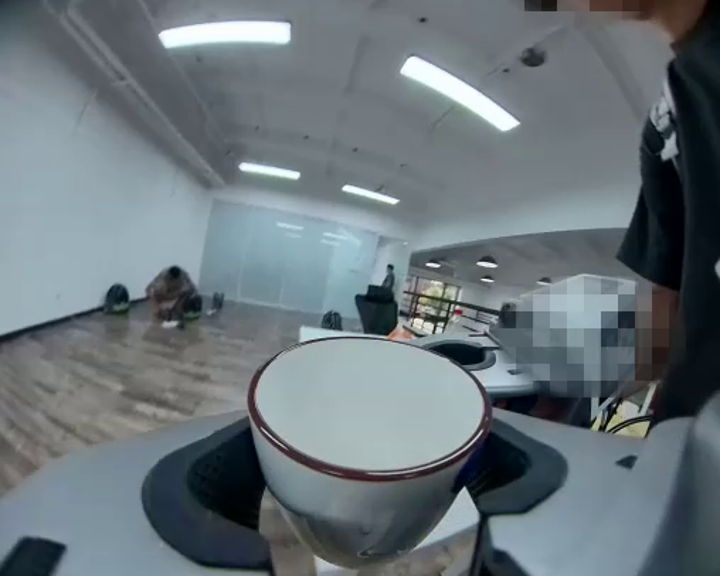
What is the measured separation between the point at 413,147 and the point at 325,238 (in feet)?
9.699

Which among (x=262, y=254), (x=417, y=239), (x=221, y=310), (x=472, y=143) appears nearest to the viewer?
(x=472, y=143)

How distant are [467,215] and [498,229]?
95.1cm

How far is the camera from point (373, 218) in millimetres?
5728

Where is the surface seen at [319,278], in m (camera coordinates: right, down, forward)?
(-1.039, -0.261, 5.461)

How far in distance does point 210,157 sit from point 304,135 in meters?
2.079

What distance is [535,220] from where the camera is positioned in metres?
2.430

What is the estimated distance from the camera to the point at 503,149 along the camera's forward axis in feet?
9.469

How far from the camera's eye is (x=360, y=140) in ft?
12.874

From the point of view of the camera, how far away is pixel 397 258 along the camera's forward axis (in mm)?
5923

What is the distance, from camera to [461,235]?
157.76 inches

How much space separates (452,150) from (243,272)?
5.346 metres

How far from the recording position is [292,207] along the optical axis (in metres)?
5.249

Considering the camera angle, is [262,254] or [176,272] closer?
[176,272]

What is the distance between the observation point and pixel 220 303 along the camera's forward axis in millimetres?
3918

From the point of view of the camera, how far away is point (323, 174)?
5378 millimetres

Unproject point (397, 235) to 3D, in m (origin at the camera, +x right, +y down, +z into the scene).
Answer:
(1.043, -1.476, 5.874)

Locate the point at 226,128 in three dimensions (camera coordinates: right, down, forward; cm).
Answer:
(-287.2, -349.9, 364.2)

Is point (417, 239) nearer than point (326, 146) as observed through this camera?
No

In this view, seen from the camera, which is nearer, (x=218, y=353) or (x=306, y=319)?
(x=218, y=353)

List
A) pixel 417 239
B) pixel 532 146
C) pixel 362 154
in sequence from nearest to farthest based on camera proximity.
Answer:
1. pixel 532 146
2. pixel 362 154
3. pixel 417 239

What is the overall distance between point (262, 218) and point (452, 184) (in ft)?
15.182

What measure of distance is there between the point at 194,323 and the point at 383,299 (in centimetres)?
281.9
